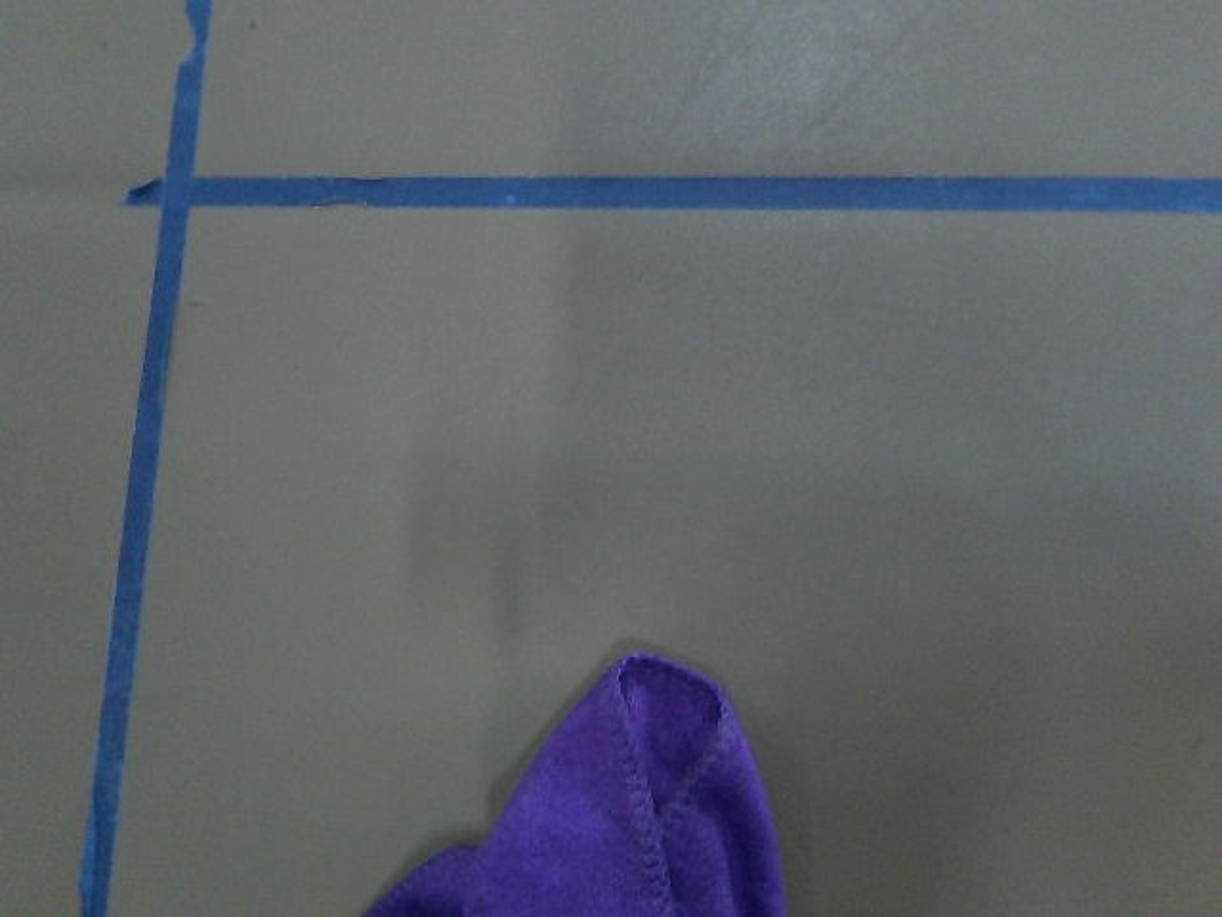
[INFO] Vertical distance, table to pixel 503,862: 30mm
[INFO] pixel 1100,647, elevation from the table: 0mm
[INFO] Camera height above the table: 261mm
